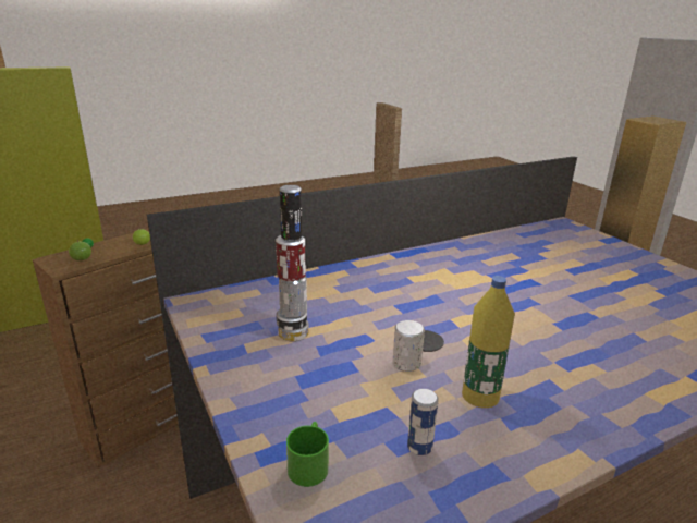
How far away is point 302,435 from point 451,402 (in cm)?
37.8

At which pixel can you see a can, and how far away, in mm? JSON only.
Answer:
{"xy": [291, 213], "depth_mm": 1290}

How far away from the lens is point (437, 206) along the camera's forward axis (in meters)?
2.012

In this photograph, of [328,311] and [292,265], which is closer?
[292,265]

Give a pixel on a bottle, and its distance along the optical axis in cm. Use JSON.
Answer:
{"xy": [488, 347], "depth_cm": 113.9}

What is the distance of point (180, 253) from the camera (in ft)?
5.265

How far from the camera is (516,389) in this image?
1.271 metres

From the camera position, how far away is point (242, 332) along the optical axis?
4.822 feet

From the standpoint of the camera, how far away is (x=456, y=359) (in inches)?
54.29

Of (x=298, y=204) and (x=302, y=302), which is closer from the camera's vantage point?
(x=298, y=204)

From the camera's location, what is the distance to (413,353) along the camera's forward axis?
1.299 metres

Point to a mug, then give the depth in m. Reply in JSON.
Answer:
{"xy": [312, 464], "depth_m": 0.975}

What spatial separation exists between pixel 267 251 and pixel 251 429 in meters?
0.732

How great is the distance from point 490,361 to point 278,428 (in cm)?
48.5

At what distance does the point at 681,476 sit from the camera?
2.154 meters

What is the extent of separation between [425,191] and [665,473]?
1.544 metres

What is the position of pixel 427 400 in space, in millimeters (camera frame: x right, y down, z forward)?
(154, 271, 1026)

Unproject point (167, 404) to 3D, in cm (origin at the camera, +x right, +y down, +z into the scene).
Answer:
(-78.2, 61.8, 226.6)

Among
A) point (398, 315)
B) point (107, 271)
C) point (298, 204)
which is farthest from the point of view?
point (107, 271)

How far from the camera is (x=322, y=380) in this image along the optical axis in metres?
1.286
